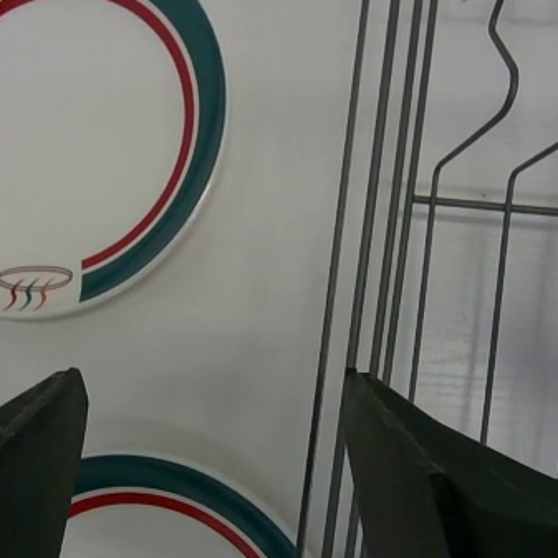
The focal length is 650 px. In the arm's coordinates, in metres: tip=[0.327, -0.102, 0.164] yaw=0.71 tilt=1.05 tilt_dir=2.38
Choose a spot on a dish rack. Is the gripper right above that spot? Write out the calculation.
Dish rack: pixel (552, 194)
Spot straight below the gripper: (285, 403)
Gap right in the picture ≈ 0.122 m
Gap up in the picture ≈ 0.089 m
Picture right, in the arm's axes = (cos(yaw), sin(yaw)) = (cos(0.71), sin(0.71)) = (0.758, 0.652)
Picture up, in the arm's axes = (-sin(yaw), cos(yaw)) = (-0.652, 0.758)
Move = gap right × picture right + gap up × picture up = 0.122 × (0.758, 0.652) + 0.089 × (-0.652, 0.758) = (0.034, 0.147) m
Target = tip + move = (0.327, -0.102) + (0.034, 0.147) = (0.361, 0.045) m
Distance to move = √(0.034² + 0.147²) = 0.151 m
Lined up (within 0.02 m)? 0.151 ≥ 0.02, so no
